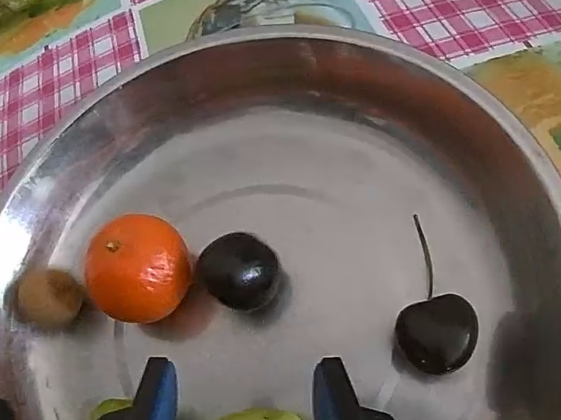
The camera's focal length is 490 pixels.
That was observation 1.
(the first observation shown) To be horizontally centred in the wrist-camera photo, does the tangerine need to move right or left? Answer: Right.
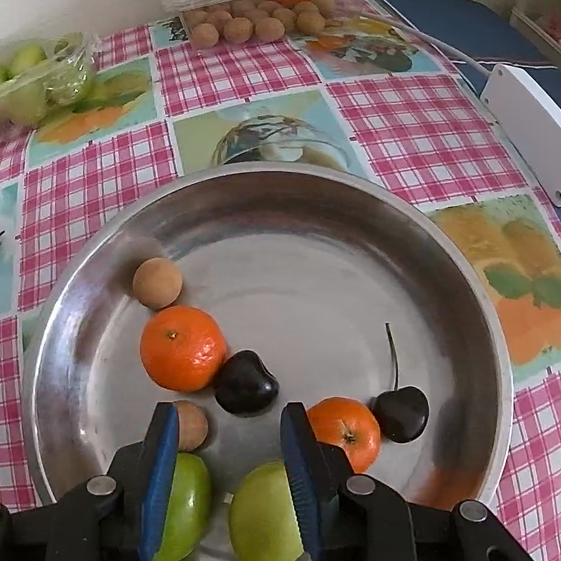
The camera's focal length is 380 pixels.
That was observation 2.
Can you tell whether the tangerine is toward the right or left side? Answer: Left.
